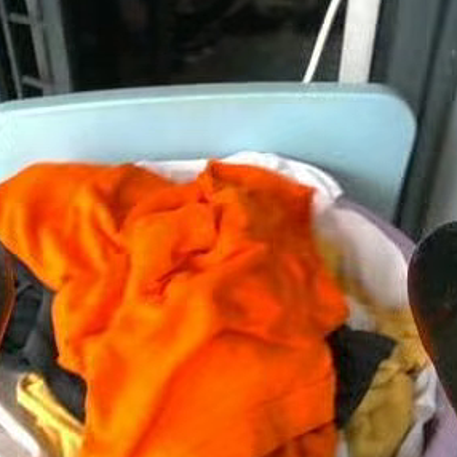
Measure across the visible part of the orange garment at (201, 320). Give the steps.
Physical size ≈ 16.1 cm
Opposite edges: (63, 364), (332, 279)
Size in the image = √((332 − 63)² + (364 − 279)²) = 282 px
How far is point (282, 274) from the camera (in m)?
0.358
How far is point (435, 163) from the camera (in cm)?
92.9
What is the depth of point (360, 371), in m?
0.362
